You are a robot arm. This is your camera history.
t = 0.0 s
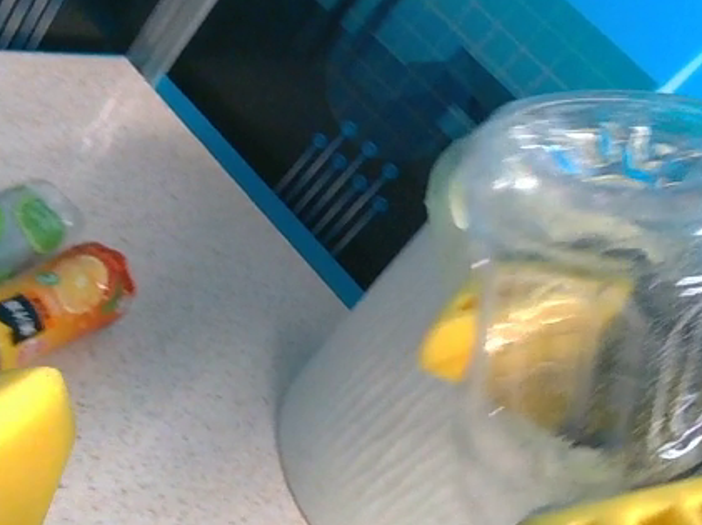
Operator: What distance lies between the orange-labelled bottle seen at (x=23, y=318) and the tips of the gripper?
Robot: About 15 inches
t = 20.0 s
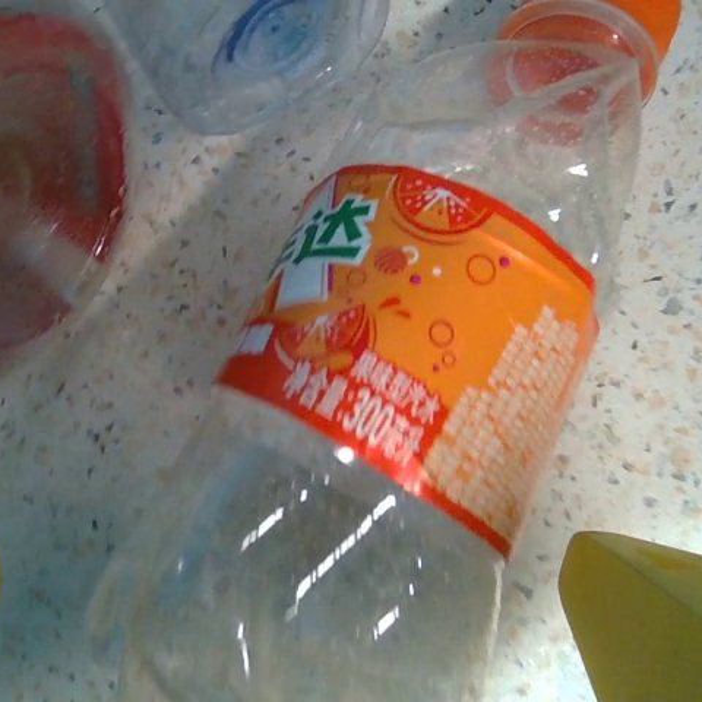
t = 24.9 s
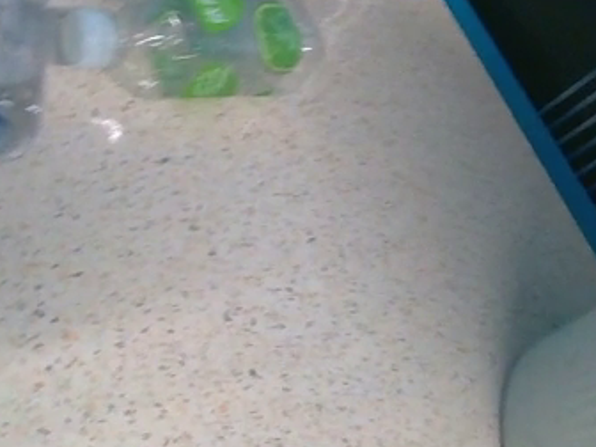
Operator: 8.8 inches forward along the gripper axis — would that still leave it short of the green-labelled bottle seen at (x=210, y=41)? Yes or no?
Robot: Yes
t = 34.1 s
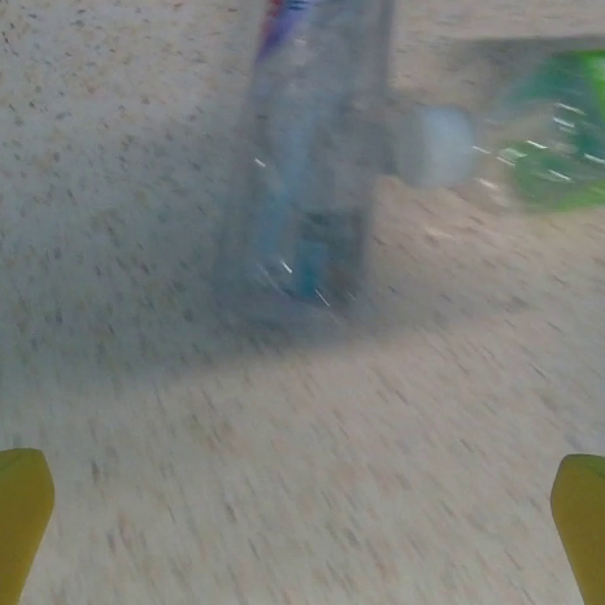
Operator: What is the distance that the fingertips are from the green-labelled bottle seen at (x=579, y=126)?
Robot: About 7 inches
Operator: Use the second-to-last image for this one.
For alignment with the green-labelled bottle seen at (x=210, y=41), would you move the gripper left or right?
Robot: Left
